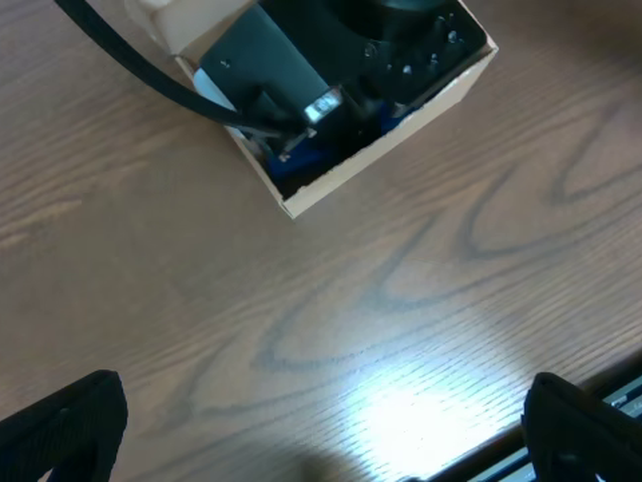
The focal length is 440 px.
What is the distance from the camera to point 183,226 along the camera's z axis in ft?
1.327

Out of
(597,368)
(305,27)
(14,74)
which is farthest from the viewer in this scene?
(14,74)

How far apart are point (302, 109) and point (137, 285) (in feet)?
0.895

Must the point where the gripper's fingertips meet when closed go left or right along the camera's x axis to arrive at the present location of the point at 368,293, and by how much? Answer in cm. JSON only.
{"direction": "right", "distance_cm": 4.4}

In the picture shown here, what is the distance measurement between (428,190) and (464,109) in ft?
0.276

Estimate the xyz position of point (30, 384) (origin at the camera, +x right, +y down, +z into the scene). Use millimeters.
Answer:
(-271, 134, 399)

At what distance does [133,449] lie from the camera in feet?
1.287

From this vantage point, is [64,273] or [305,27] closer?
[305,27]

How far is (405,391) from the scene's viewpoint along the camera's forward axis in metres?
0.388

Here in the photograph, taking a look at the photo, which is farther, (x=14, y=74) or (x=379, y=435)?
(x=14, y=74)

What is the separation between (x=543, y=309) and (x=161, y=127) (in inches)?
15.40

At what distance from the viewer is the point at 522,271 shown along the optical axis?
392 mm

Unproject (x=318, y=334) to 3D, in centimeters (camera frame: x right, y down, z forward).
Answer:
(-0.2, 8.4, 39.4)

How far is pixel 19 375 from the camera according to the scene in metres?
0.400

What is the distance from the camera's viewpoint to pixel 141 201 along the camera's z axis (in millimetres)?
407

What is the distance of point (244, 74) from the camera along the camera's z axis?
0.682ft

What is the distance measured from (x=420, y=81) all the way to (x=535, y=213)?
0.237 m

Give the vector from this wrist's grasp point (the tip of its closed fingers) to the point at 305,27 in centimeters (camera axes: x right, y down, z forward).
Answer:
(-0.6, -13.8, 11.6)

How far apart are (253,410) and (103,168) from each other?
26.6 cm

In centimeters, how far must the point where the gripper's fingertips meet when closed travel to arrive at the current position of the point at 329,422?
32.0

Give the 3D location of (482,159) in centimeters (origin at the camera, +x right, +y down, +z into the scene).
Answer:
(14.8, -7.5, 40.0)

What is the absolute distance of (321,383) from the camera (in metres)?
0.391

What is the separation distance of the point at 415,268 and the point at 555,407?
12.40 inches

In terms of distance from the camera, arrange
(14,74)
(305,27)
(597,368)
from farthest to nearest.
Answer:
(14,74)
(597,368)
(305,27)

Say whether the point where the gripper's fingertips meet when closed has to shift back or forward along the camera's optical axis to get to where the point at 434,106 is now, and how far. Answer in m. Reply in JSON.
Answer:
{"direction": "forward", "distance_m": 0.225}

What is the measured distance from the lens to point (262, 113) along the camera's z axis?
8.19 inches
